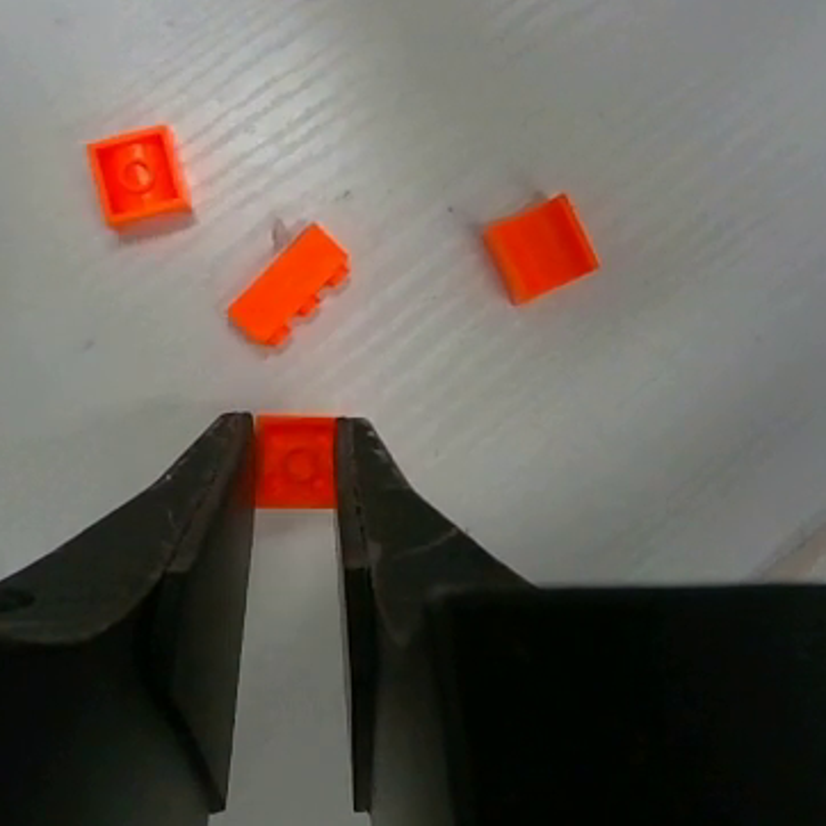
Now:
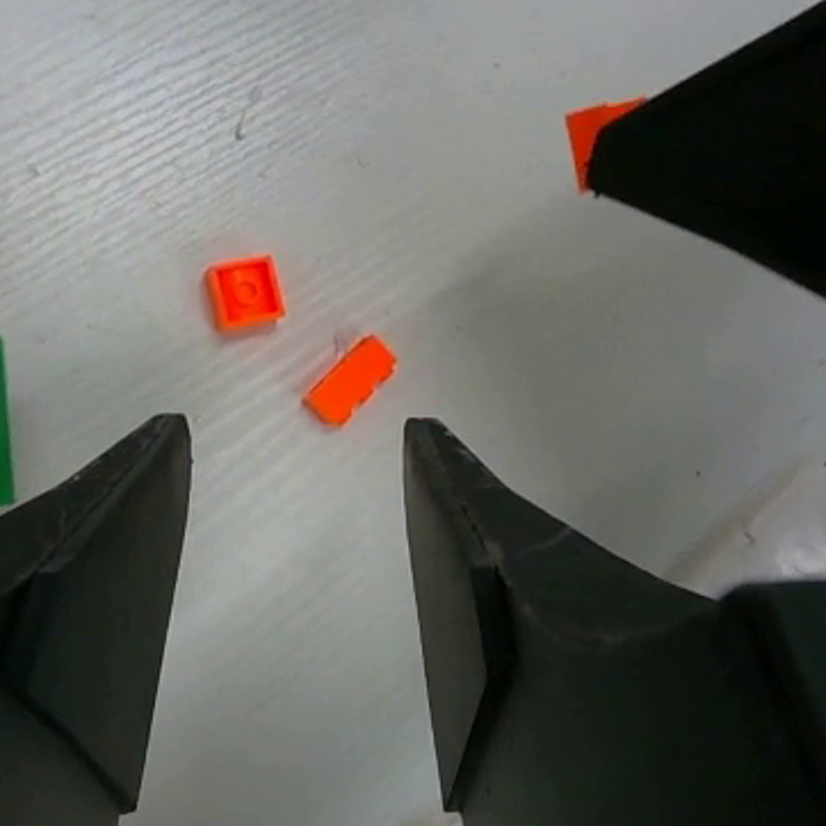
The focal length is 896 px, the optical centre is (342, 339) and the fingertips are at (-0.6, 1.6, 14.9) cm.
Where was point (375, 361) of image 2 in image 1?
[319, 260]
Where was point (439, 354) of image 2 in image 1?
[414, 246]
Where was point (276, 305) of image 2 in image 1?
[177, 190]
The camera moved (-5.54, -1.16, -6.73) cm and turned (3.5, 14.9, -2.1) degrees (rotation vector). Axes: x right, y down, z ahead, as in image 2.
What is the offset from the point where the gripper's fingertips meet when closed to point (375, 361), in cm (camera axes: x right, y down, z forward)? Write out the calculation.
In image 1: (319, 260)
Lens distortion: small
Corrected for the turn = (319, 260) rotated by (-3.5, -14.9, 2.1) degrees = (81, 308)
Parallax in x = 81 − 375 = -294 px
Pixels from centre = 81 − 342 = -261 px
Depth = (focal length × move right − pixels from centre × move ahead) ÷ parallax = (896 × (-5.54) − (-261) × (-6.73)) ÷ (-294) = (-4963.84 − 1756.53) ÷ (-294) = -6720.37 ÷ (-294) = 22.9 cm
Right of the camera = (x − centre x) × depth ÷ focal length = (375 − 342) × 22.9 ÷ 896 = 0.8 cm
Down from the camera = (y − centre y) × depth ÷ focal length = (361 − 339) × 22.9 ÷ 896 = 0.6 cm
Offset = (right, down, depth) − fingertips = (0.8, 0.6, 22.9) − (-0.6, 1.6, 14.9) = (1.4, -1.0, 8.0) cm
Is that point where the fingertips would close? no
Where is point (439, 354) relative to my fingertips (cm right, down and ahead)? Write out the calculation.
In image 1: (414, 246)
Lens distortion: small
Corrected for the turn = (414, 246) rotated by (-3.5, -14.9, 2.1) degrees = (182, 299)
Parallax in x = 182 − 439 = -257 px
Pixels from centre = 182 − 342 = -160 px
Depth = (focal length × move right − pixels from centre × move ahead) ÷ parallax = (896 × (-5.54) − (-160) × (-6.73)) ÷ (-257) = (-4963.84 − 1076.8) ÷ (-257) = -6040.64 ÷ (-257) = 23.5 cm
Right of the camera = (x − centre x) × depth ÷ focal length = (439 − 342) × 23.5 ÷ 896 = 2.5 cm
Down from the camera = (y − centre y) × depth ÷ focal length = (354 − 339) × 23.5 ÷ 896 = 0.4 cm
Offset = (right, down, depth) − fingertips = (2.5, 0.4, 23.5) − (-0.6, 1.6, 14.9) = (3.1, -1.2, 8.6) cm
Is that point where the fingertips would close? no
